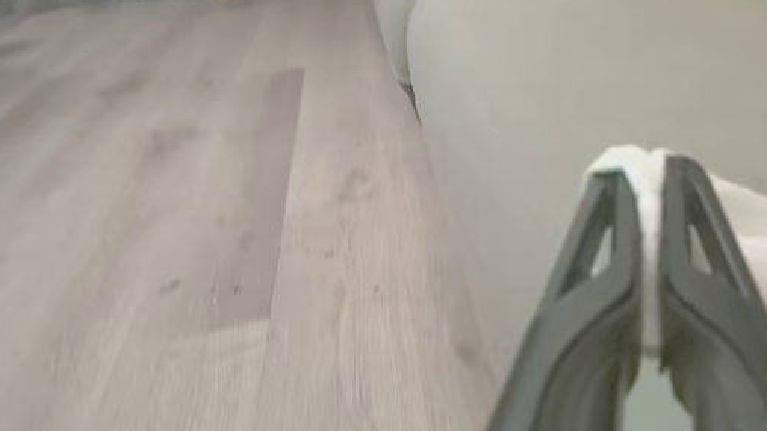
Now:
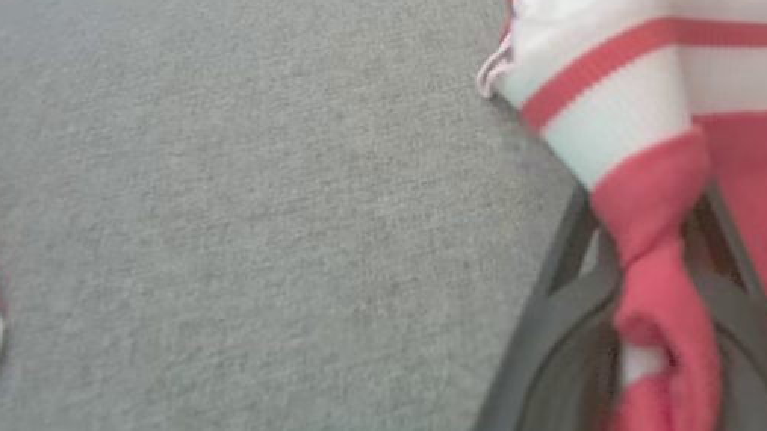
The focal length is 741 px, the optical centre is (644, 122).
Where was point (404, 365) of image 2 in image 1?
out of view
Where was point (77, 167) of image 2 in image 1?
out of view
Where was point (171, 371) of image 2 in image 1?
out of view
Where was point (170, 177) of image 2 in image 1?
out of view
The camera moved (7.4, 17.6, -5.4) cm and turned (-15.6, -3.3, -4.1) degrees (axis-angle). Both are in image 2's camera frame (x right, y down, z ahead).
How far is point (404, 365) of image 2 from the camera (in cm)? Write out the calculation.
Match in image 1: out of view, so can't triangulate
Depth ≈ 14.5 cm
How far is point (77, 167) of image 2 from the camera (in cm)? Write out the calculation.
Match in image 1: out of view, so can't triangulate
Depth ≈ 19.4 cm
